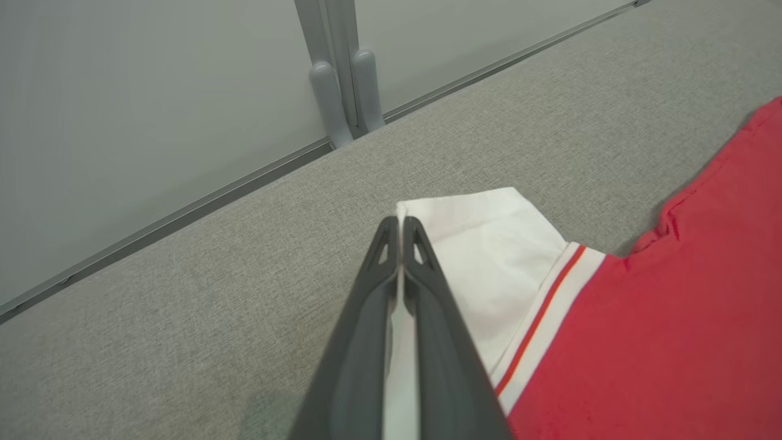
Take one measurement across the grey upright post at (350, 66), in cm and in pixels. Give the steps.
True size ≈ 10.7 cm
Edges: (309, 75), (375, 62)
Size in pixels = √((375 − 309)² + (75 − 62)²) = 67 px
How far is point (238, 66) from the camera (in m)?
0.382
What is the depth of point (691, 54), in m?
0.304
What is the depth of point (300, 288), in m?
0.183
